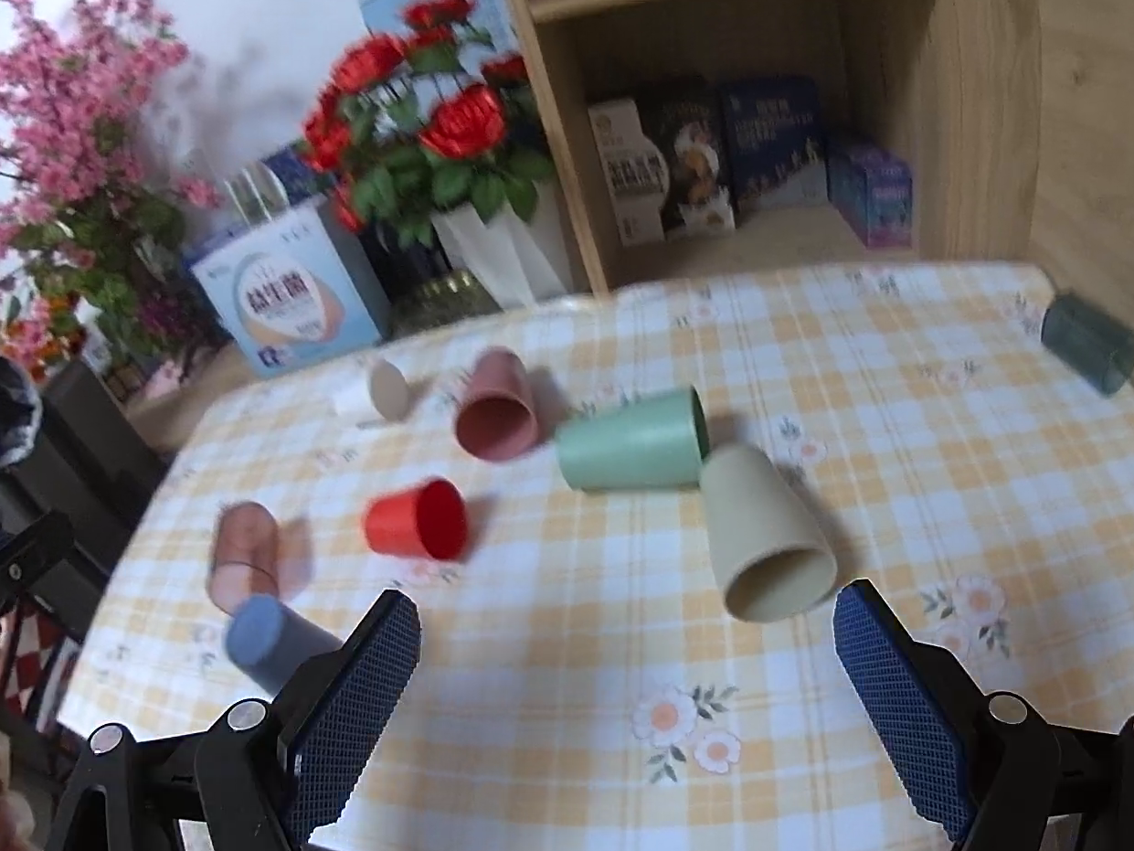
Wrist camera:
**Question:** In the real world, how wide is the beige cup at pixel (745, 540)?
**Answer:** about 6.3 cm

**Question:** Could you tell me the width of the red cup at pixel (425, 519)?
**Answer:** about 5.3 cm

**Question:** Longest visible extent of the beige cup at pixel (745, 540)?
**Answer:** about 12.1 cm

**Question:** Find which of the green cup at pixel (653, 441) and the white cup at pixel (379, 396) lies farther from the camera.
**Answer:** the white cup

**Question:** Which has the larger depth value, the beige cup at pixel (745, 540) or the red cup at pixel (425, 519)?
**Answer:** the red cup

